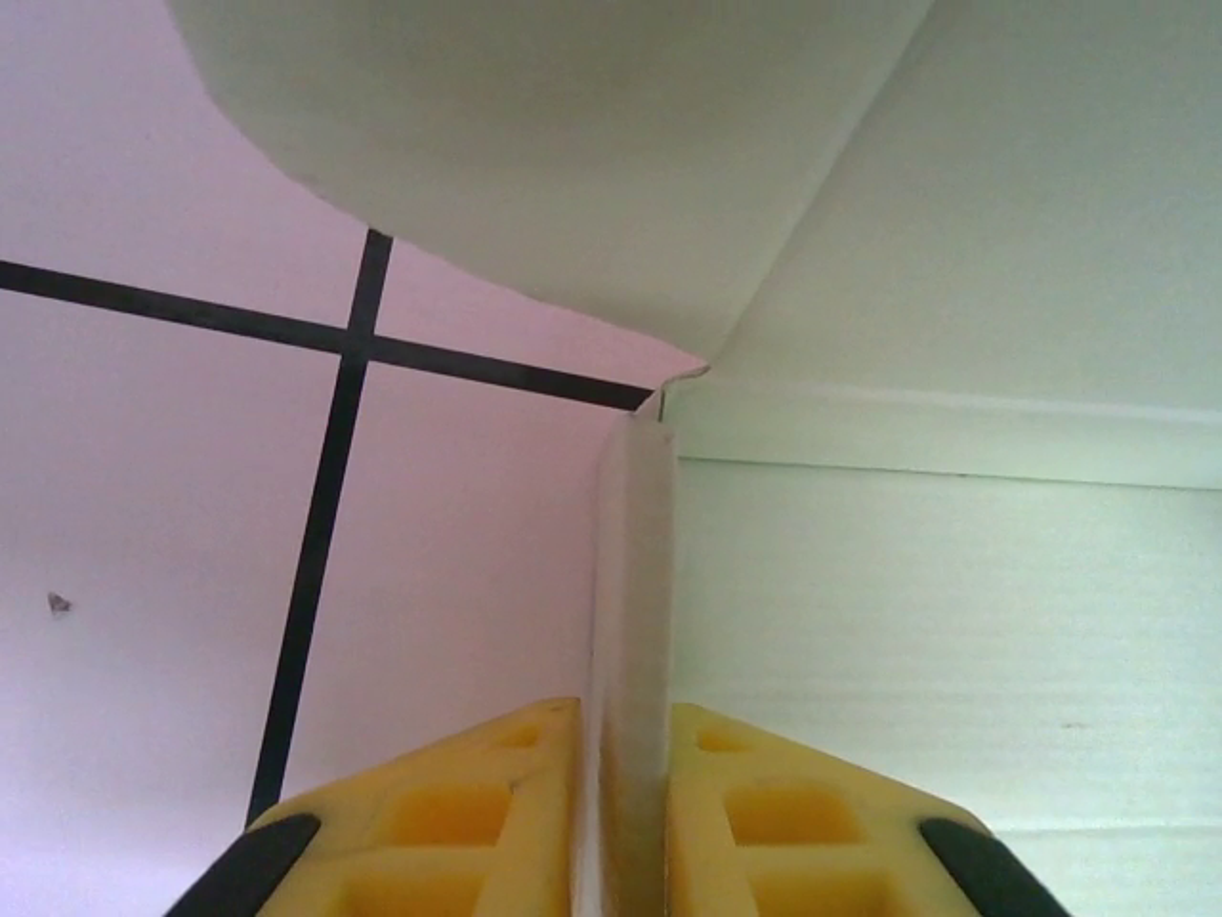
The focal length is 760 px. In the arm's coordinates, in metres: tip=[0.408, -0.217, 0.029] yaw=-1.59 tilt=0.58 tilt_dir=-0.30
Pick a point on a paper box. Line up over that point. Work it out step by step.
Paper box: at (638, 633)
Spot straight below the gripper: (618, 737)
Gap right in the image ≈ -0.001 m
Gap up in the image ≈ 0.016 m
Image right, in the arm's axes = (cos(yaw), sin(yaw)) = (cos(-1.59), sin(-1.59)) = (-0.019, -1.000)
Image up, in the arm's axes = (-sin(yaw), cos(yaw)) = (1.000, -0.019)
Move = gap right × image right + gap up × image up = -0.001 × (-0.019, -1.000) + 0.016 × (1.000, -0.019) = (0.016, 0.001) m
New position = tip + move = (0.408, -0.217) + (0.016, 0.001) = (0.424, -0.216) m
Distance to move = √(0.016² + 0.001²) = 0.016 m
Lined up to begin with (within 0.02 m)? 0.016 < 0.02, so yes
